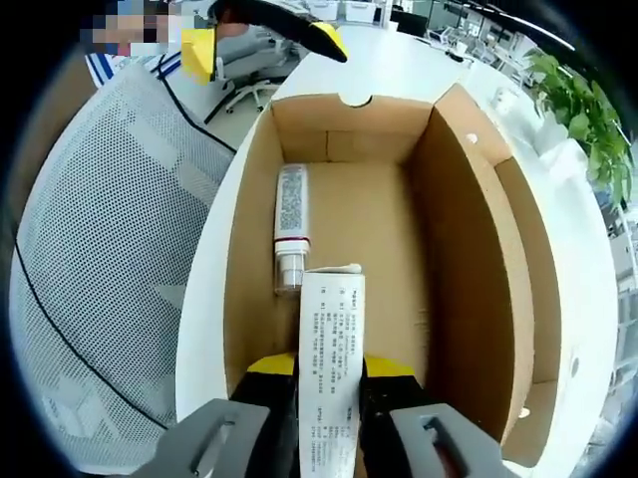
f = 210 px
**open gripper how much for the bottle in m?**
0.028 m

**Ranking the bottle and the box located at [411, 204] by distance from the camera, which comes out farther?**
the box

